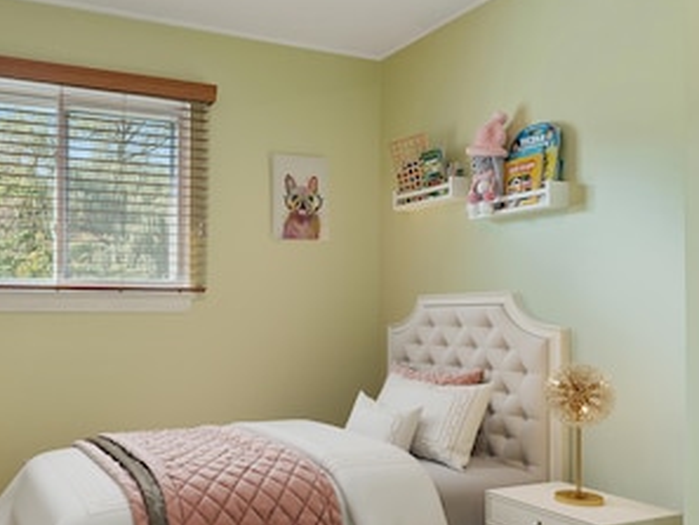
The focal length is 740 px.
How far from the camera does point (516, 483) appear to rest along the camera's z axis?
288cm

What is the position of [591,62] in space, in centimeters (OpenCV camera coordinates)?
(88, -74, 307)

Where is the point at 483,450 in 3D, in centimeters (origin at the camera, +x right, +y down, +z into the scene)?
(54, 80, 320)

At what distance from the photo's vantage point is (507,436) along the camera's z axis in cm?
312

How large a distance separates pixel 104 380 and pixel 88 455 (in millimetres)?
775

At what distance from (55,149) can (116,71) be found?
0.46m

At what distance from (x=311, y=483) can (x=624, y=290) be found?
52.9 inches

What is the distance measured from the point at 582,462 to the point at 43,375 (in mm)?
2254

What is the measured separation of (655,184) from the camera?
2.79 metres

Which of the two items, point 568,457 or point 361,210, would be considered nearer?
point 568,457

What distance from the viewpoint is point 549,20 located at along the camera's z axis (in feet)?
10.7

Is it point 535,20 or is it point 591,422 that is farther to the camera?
point 535,20

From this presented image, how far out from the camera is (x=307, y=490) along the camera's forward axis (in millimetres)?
2311

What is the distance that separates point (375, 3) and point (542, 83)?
2.76 ft

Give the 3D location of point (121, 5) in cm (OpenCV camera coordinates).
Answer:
(-105, -116, 335)

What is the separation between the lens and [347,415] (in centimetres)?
397

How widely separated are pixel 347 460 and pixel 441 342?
118 cm

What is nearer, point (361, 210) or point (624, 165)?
point (624, 165)

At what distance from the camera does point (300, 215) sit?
153 inches

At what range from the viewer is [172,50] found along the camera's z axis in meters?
3.57

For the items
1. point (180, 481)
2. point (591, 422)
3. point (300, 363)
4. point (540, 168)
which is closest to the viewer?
point (180, 481)

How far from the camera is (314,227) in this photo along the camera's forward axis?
394 centimetres

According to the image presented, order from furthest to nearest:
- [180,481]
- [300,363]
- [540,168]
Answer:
[300,363] → [540,168] → [180,481]
